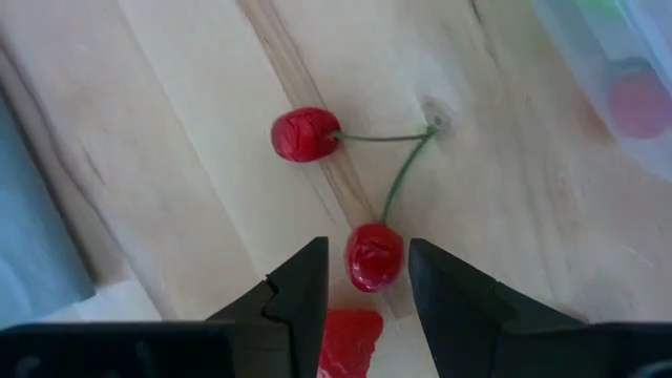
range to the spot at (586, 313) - 13 centimetres
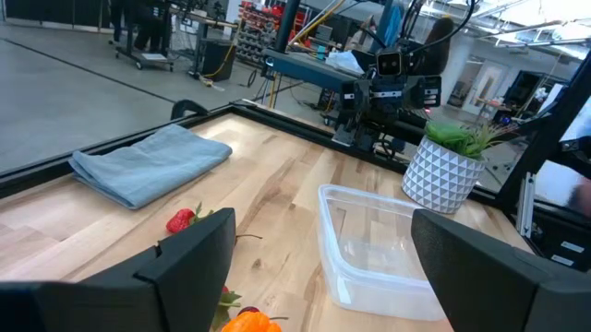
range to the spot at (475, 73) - 312 centimetres
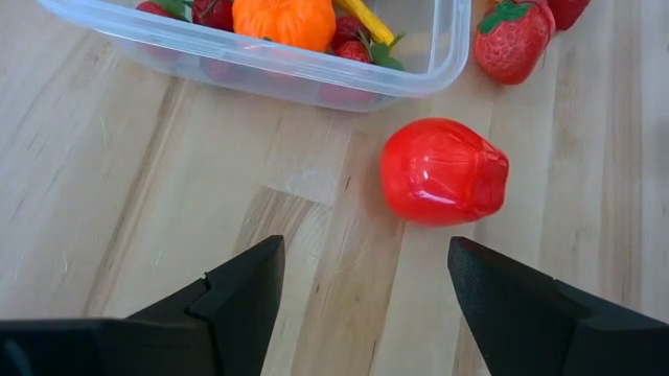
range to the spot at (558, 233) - 22 centimetres
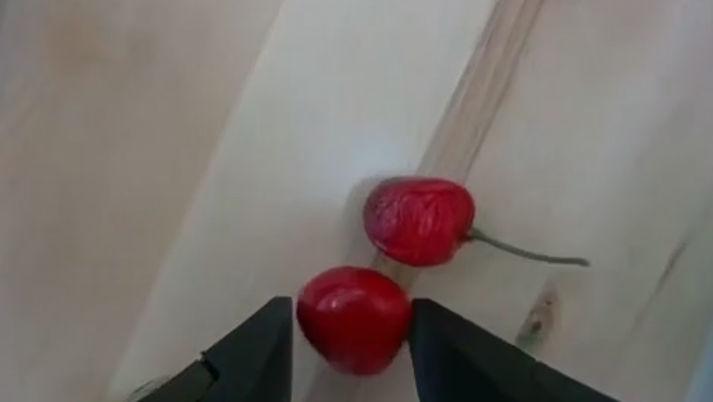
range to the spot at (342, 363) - 10 centimetres
